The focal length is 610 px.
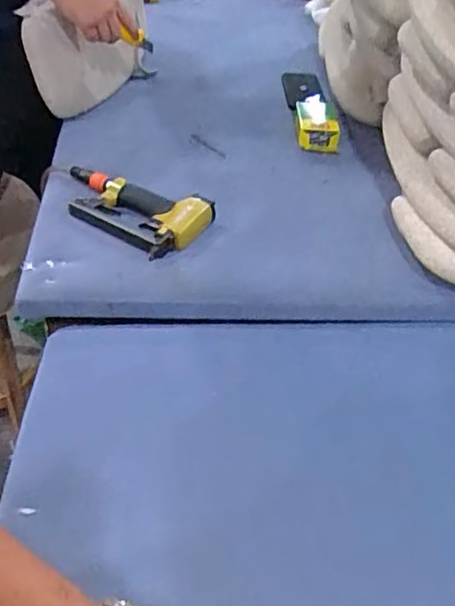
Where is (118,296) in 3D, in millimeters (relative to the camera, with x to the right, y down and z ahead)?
(-157, -10, 868)

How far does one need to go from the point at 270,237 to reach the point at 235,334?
0.19m

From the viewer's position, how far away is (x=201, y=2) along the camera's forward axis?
173.6 centimetres

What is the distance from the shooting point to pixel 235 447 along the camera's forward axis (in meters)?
0.77

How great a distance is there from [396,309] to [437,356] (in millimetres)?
89

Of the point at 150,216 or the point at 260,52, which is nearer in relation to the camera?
the point at 150,216

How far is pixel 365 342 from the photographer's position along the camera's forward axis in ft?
2.83

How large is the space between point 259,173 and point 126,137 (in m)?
0.33

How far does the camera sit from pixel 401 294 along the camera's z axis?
90.6 cm

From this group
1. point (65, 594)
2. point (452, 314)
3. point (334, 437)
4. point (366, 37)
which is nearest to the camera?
point (65, 594)

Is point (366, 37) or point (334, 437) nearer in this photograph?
point (334, 437)

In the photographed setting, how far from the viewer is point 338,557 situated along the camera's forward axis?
66.9 centimetres

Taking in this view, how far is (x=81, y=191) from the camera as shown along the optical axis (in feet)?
3.28

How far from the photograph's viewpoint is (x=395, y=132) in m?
1.02

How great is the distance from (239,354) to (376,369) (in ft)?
0.62

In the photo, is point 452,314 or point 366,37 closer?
point 452,314

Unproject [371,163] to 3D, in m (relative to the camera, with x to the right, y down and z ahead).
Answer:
(0.261, -0.254, 1.093)

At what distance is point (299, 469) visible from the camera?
74.3cm

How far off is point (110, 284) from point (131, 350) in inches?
3.96

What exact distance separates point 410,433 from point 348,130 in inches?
25.75

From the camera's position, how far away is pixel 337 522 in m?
0.69

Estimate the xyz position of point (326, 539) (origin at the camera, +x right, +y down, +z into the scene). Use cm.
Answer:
(10.8, 26.0, 68.2)

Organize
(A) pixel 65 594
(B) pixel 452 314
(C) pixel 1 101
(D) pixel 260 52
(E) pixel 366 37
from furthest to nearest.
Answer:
1. (D) pixel 260 52
2. (C) pixel 1 101
3. (E) pixel 366 37
4. (B) pixel 452 314
5. (A) pixel 65 594
